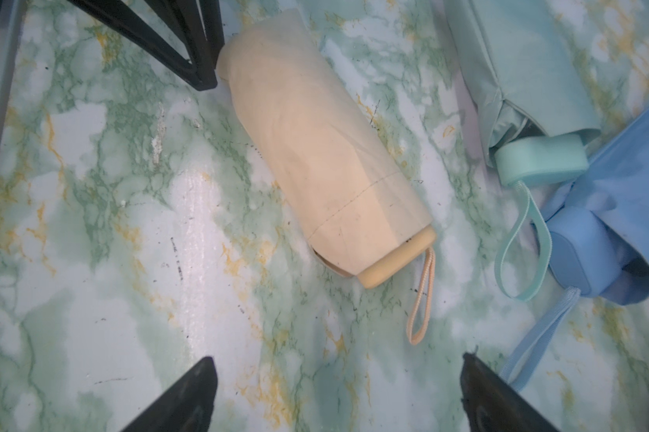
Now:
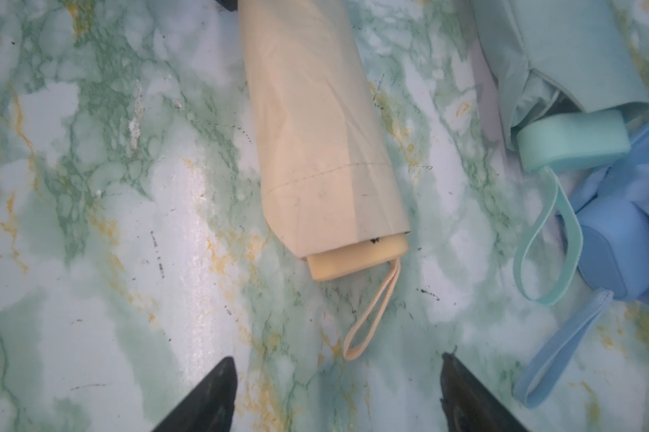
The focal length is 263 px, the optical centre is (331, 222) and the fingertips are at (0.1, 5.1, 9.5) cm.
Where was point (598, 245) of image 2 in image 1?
[565, 249]
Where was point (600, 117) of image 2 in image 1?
[562, 140]
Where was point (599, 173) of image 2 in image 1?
[566, 187]
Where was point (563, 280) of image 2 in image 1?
[537, 279]
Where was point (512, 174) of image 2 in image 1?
[492, 187]
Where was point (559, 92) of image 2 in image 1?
[527, 120]
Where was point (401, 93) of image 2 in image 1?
[395, 116]
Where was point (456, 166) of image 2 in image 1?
[443, 180]
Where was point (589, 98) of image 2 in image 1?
[551, 124]
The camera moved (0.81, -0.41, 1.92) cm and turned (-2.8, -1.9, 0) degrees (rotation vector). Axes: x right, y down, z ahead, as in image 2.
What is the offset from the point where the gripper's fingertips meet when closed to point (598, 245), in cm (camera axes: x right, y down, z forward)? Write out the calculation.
In image 1: (565, 249)
Lens distortion: small
Corrected for the turn = (565, 249) rotated by (2.8, 1.9, 0) degrees = (580, 237)
Parallax in x = 580 − 598 = -18 px
Pixels from centre = 580 − 331 = 249 px
Depth = (focal length × move right − pixels from centre × move ahead) / parallax = (263 × 0.81 − 249 × 1.92) / (-18) = (213.03 − 478.08) / (-18) = -265.05 / (-18) = 14.7 cm
Right of the camera = (x − centre x) × depth / focal length = (598 − 331) × 14.7 / 263 = 14.9 cm
Down from the camera = (y − centre y) × depth / focal length = (245 − 222) × 14.7 / 263 = 1.3 cm
Offset = (right, down, depth) − fingertips = (14.9, 1.3, 14.7) − (0.1, 5.1, 9.5) = (14.8, -3.8, 5.2) cm
Would closing now pinch that exact spot? no
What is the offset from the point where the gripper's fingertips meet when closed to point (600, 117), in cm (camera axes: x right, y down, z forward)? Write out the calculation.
In image 1: (562, 140)
Lens distortion: small
Corrected for the turn = (562, 140) rotated by (2.8, 1.9, 0) degrees = (582, 123)
Parallax in x = 582 − 600 = -18 px
Pixels from centre = 582 − 331 = 251 px
Depth = (focal length × move right − pixels from centre × move ahead) / parallax = (263 × 0.81 − 251 × 1.92) / (-18) = (213.03 − 481.92) / (-18) = -268.89 / (-18) = 14.9 cm
Right of the camera ≈ 15.3 cm
Down from the camera ≈ -5.6 cm
Offset = (right, down, depth) − fingertips = (15.3, -5.6, 14.9) − (0.1, 5.1, 9.5) = (15.2, -10.7, 5.4) cm
Would closing now pinch that exact spot? no
